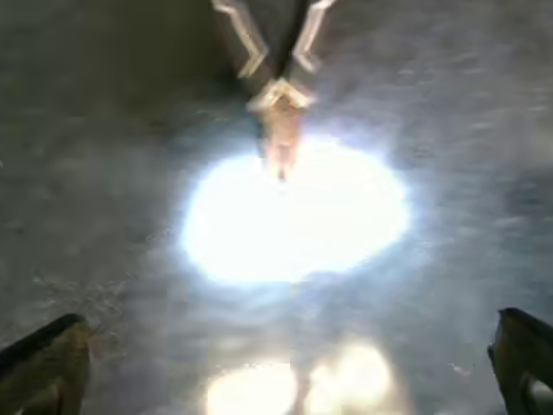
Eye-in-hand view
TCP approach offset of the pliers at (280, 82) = 13.5 cm
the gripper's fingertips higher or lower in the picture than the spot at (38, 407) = higher
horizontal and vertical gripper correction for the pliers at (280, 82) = left: 0.9 cm and up: 2.8 cm
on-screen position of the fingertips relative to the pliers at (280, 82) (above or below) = below
